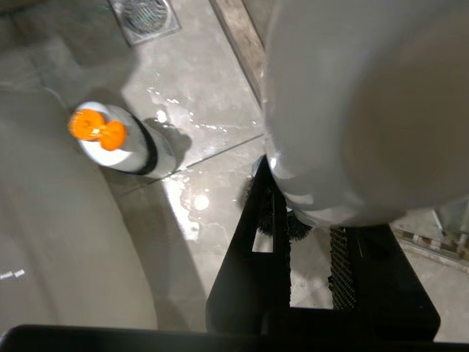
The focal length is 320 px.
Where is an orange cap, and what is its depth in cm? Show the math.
Location: (89, 128)
Edge pixels: (93, 140), (103, 116)
Size in pixels = sqrt((103 - 93)^2 + (140 - 116)^2) = 26 px
Physical size: about 2.5 cm
Depth = focal length * physical size / size in pixels = 320 * 2.5 / 26 = 30.8 cm
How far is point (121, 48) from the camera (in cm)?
54.9
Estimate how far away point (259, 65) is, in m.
0.540
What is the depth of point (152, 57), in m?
0.557
